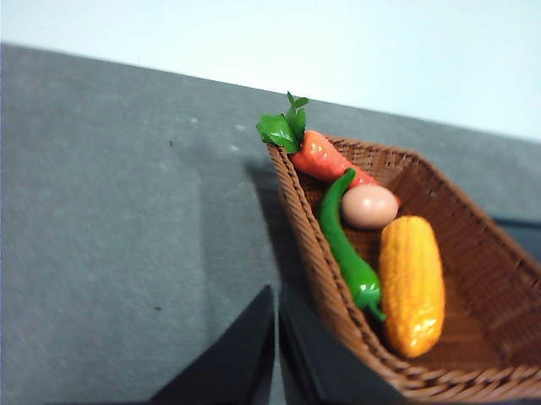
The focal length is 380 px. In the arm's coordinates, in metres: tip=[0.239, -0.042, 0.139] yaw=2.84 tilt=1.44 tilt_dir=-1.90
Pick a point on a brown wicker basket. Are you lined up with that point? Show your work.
Brown wicker basket: pixel (482, 252)
Spot straight below the gripper: below the image
Error right in the image: about 0.205 m
Error up in the image: about 0.187 m
Image right, in the arm's axes = (cos(yaw), sin(yaw)) = (cos(2.84), sin(2.84)) = (-0.955, 0.297)
Image up, in the arm's axes = (-sin(yaw), cos(yaw)) = (-0.297, -0.955)
Move = error right * image right + error up * image up = 0.205 * (-0.955, 0.297) + 0.187 * (-0.297, -0.955) = (-0.251, -0.118) m
Target = tip + move = (0.239, -0.042) + (-0.251, -0.118) = (-0.012, -0.160) m
Length of the move = sqrt((-0.251)^2 + (-0.118)^2) = 0.277 m
Lined up (within 0.02 m)? 0.277 >= 0.02, so no
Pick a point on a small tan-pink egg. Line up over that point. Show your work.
Small tan-pink egg: pixel (369, 207)
Spot straight below the gripper: below the image
Error right in the image: about 0.107 m
Error up in the image: about 0.227 m
Image right, in the arm's axes = (cos(yaw), sin(yaw)) = (cos(2.84), sin(2.84)) = (-0.955, 0.297)
Image up, in the arm's axes = (-sin(yaw), cos(yaw)) = (-0.297, -0.955)
Move = error right * image right + error up * image up = 0.107 * (-0.955, 0.297) + 0.227 * (-0.297, -0.955) = (-0.170, -0.185) m
Target = tip + move = (0.239, -0.042) + (-0.170, -0.185) = (0.069, -0.227) m
Length of the move = sqrt((-0.170)^2 + (-0.185)^2) = 0.251 m
Lined up to begin with (within 0.02 m)? 0.251 >= 0.02, so no
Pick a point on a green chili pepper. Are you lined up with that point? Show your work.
Green chili pepper: pixel (341, 245)
Spot straight below the gripper: below the image
Error right in the image: about 0.070 m
Error up in the image: about 0.154 m
Image right, in the arm's axes = (cos(yaw), sin(yaw)) = (cos(2.84), sin(2.84)) = (-0.955, 0.297)
Image up, in the arm's axes = (-sin(yaw), cos(yaw)) = (-0.297, -0.955)
Move = error right * image right + error up * image up = 0.070 * (-0.955, 0.297) + 0.154 * (-0.297, -0.955) = (-0.113, -0.126) m
Target = tip + move = (0.239, -0.042) + (-0.113, -0.126) = (0.126, -0.168) m
Length of the move = sqrt((-0.113)^2 + (-0.126)^2) = 0.169 m
Lined up (within 0.02 m)? 0.169 >= 0.02, so no
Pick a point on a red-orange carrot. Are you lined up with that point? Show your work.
Red-orange carrot: pixel (325, 158)
Spot straight below the gripper: below the image
Error right in the image: about 0.059 m
Error up in the image: about 0.264 m
Image right, in the arm's axes = (cos(yaw), sin(yaw)) = (cos(2.84), sin(2.84)) = (-0.955, 0.297)
Image up, in the arm's axes = (-sin(yaw), cos(yaw)) = (-0.297, -0.955)
Move = error right * image right + error up * image up = 0.059 * (-0.955, 0.297) + 0.264 * (-0.297, -0.955) = (-0.135, -0.235) m
Target = tip + move = (0.239, -0.042) + (-0.135, -0.235) = (0.104, -0.277) m
Length of the move = sqrt((-0.135)^2 + (-0.235)^2) = 0.271 m
Lined up (within 0.02 m)? 0.271 >= 0.02, so no
